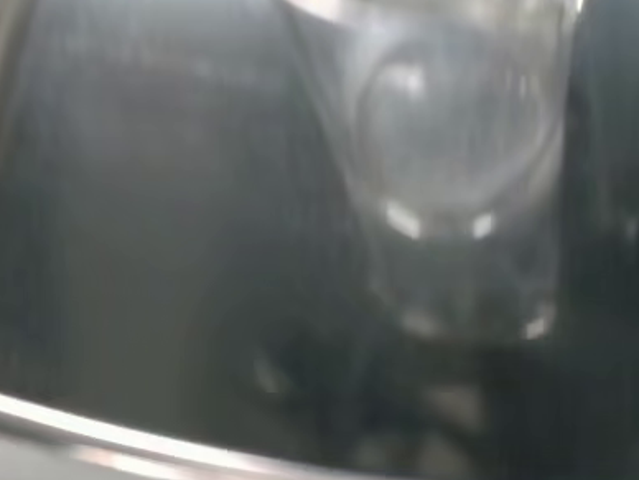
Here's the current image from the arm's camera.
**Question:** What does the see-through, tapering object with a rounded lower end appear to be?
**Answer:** It appears to be a clear vessel, such as a glass or a plastic cup, although the blur makes its exact type uncertain.

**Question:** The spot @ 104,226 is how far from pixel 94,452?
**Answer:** about 4.9 centimeters

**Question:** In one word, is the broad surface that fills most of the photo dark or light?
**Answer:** Dark

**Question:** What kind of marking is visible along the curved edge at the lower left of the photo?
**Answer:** A bright, shiny streak of reflected light runs along the curved edge.

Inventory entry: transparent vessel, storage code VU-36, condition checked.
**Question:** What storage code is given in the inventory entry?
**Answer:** The storage code given is VU-36.

